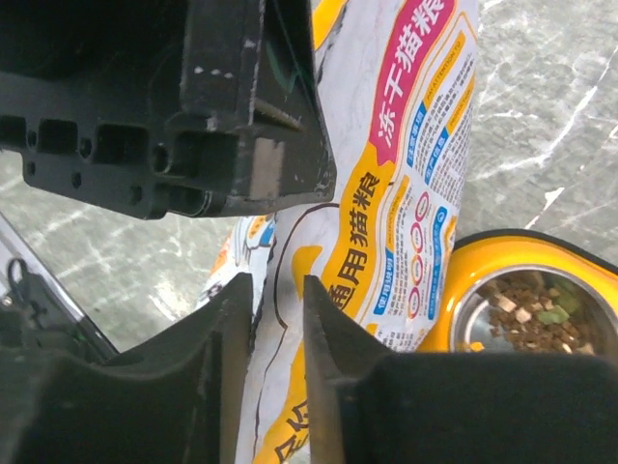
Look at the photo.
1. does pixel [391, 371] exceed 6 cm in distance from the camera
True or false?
False.
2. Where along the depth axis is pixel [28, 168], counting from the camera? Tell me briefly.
I'd say 9.3 cm.
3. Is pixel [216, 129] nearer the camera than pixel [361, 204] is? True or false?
True.
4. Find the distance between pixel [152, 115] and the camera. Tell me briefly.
6.3 cm, roughly.
